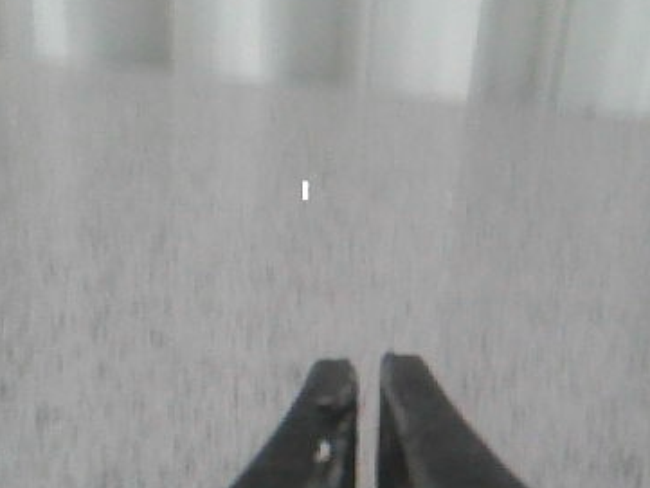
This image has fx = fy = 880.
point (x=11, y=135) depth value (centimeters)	51
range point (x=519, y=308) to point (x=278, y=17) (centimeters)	37
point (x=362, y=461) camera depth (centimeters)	10
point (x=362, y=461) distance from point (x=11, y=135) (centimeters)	45
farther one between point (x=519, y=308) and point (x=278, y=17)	point (x=278, y=17)
